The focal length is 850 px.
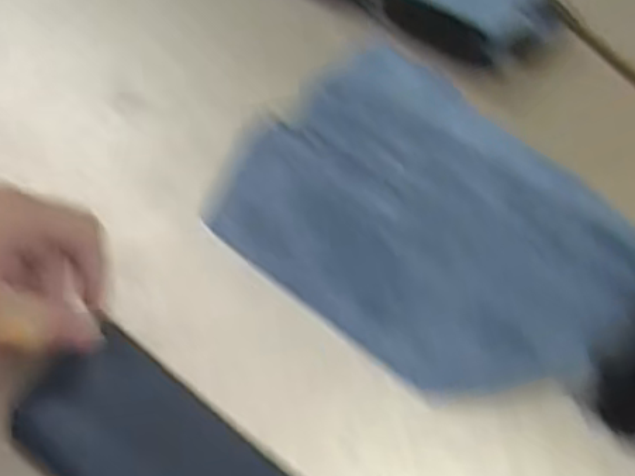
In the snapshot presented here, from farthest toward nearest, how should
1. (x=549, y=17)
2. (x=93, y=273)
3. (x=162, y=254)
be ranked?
1. (x=549, y=17)
2. (x=162, y=254)
3. (x=93, y=273)

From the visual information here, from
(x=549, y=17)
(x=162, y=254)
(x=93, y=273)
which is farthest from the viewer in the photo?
(x=549, y=17)

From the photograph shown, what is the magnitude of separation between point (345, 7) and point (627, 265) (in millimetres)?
235

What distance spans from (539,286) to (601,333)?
0.038m

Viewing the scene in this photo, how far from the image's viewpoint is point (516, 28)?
509mm

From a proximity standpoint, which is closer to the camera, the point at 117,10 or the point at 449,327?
the point at 449,327

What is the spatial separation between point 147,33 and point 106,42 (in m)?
0.026

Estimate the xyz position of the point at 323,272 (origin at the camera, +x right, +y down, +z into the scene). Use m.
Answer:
(0.003, 0.018, 0.442)

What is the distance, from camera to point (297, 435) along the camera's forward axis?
0.411 meters

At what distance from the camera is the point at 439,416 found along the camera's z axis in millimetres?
424

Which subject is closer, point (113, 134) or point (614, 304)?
point (614, 304)

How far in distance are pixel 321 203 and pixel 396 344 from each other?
81 mm

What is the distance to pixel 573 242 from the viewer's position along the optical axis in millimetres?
428

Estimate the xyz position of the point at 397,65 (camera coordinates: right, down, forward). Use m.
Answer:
(0.047, -0.100, 0.491)

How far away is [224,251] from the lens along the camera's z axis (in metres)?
0.463

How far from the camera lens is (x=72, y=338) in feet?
1.254

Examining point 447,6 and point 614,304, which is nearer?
point 614,304

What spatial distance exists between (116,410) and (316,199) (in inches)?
5.55

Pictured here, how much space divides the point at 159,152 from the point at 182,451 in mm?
184

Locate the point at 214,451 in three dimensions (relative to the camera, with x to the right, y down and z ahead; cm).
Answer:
(-4.5, 9.4, 38.0)

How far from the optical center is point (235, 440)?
15.06 inches

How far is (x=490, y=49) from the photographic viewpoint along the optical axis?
516 mm

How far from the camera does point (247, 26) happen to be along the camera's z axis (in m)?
0.542
